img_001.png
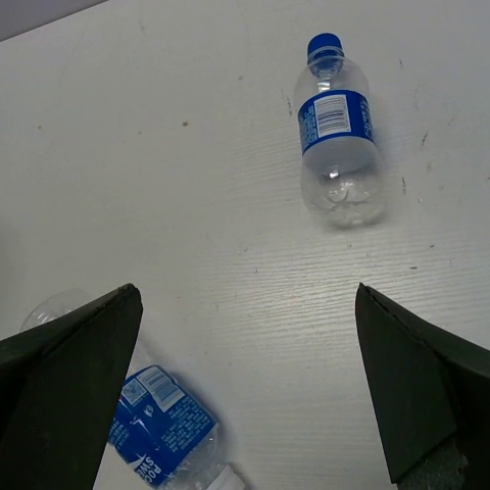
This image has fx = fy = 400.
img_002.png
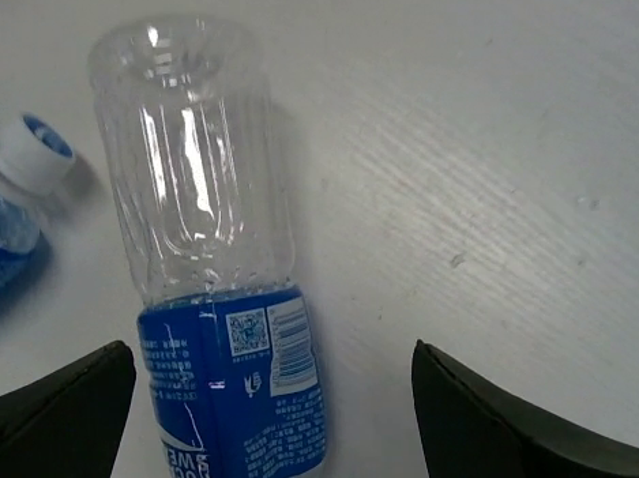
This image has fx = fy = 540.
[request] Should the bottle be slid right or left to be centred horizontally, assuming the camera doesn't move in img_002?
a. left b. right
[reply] b
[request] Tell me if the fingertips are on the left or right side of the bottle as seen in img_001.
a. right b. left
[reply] b
